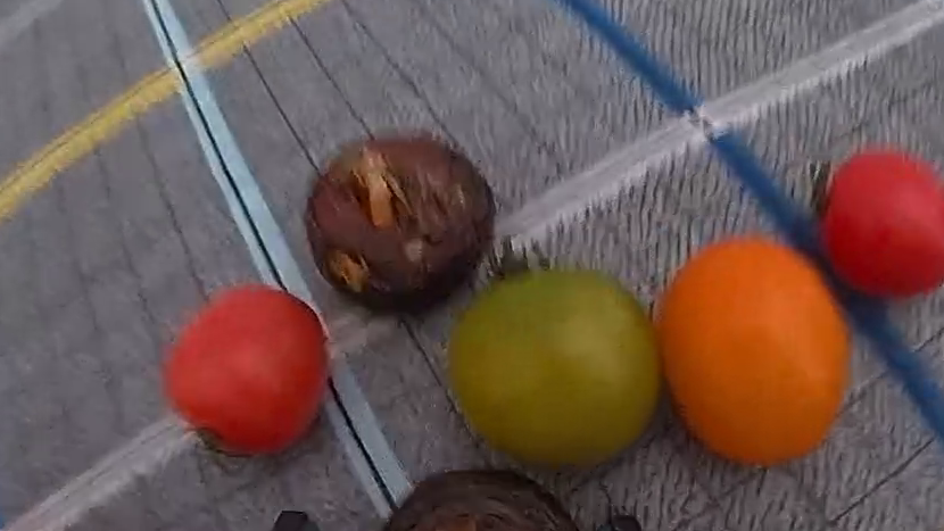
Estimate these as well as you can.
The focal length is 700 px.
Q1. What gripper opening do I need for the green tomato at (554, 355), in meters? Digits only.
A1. 0.035

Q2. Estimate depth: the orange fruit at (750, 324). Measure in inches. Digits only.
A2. 4.1

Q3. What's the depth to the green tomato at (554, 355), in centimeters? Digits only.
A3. 10.9

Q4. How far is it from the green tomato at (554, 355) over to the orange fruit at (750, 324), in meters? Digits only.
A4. 0.032

